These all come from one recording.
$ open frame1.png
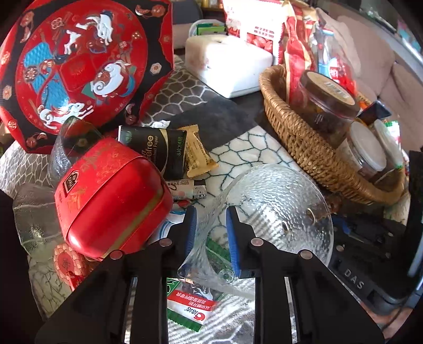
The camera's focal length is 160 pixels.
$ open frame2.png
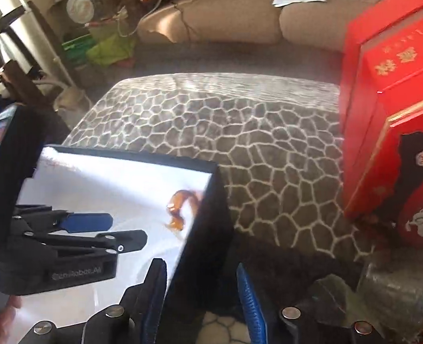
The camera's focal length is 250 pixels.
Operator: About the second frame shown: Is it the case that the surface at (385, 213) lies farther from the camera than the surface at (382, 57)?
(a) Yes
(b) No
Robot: a
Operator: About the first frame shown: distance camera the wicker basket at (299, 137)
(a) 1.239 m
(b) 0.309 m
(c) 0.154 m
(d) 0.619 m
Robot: c
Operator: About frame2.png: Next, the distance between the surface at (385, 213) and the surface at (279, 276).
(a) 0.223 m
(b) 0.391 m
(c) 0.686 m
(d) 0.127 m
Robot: d
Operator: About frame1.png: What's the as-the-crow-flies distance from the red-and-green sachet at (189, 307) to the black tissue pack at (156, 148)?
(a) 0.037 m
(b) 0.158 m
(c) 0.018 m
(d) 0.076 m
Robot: b
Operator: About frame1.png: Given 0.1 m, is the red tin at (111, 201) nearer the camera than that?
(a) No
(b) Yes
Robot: b
